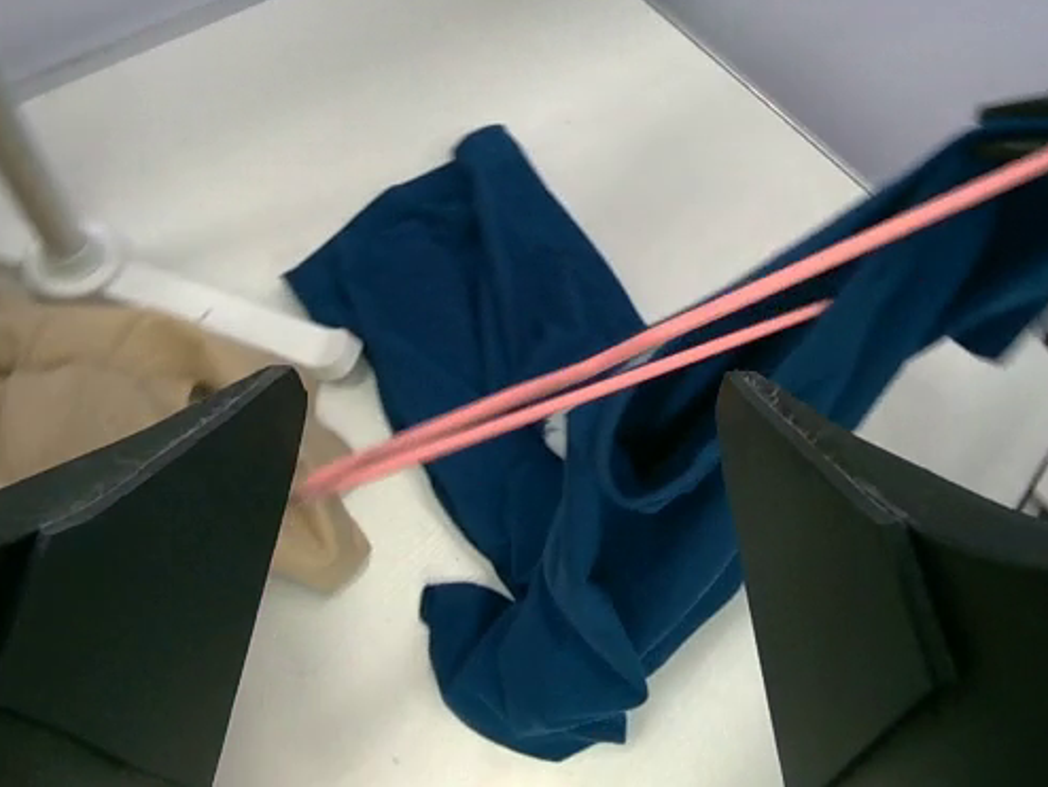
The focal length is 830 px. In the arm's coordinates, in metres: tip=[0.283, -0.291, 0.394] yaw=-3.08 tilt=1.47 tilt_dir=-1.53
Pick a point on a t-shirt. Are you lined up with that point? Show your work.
T-shirt: pixel (546, 469)
Spot straight below the gripper: (368, 688)
Gap right in the image ~ 0.094 m
Gap up in the image ~ 0.125 m
Image right, in the arm's axes = (cos(yaw), sin(yaw)) = (cos(-3.08), sin(-3.08)) = (-0.998, -0.062)
Image up, in the arm's axes = (-sin(yaw), cos(yaw)) = (0.062, -0.998)
Move = gap right * image right + gap up * image up = 0.094 * (-0.998, -0.062) + 0.125 * (0.062, -0.998) = (-0.086, -0.131) m
Goal = tip + move = (0.283, -0.291) + (-0.086, -0.131) = (0.197, -0.422) m
Length of the move = sqrt((-0.086)**2 + (-0.131)**2) = 0.157 m
Lined up (within 0.02 m)? 0.157 >= 0.02, so no
